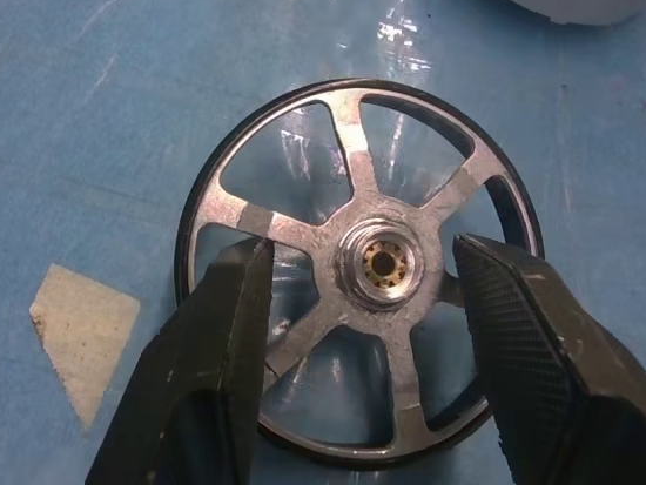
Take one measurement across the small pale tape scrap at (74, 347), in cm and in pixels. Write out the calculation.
Actual size ~ 2.3 cm
Opposite edges: (36, 331), (116, 366)
Size in pixels = sqrt((116 - 36)**2 + (366 - 331)**2) = 87 px
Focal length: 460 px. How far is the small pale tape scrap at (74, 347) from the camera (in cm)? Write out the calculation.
Distance from the camera = focal length * actual size / size in pixels = 460 * 2.3 / 87 = 12.2 cm
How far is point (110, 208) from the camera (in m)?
0.13
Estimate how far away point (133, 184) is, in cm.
13.1
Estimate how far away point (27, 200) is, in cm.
12.7
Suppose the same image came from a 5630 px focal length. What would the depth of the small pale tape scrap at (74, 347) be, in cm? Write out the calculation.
Distance from the camera = focal length * actual size / size in pixels = 5630 * 2.3 / 87 = 148.8 cm
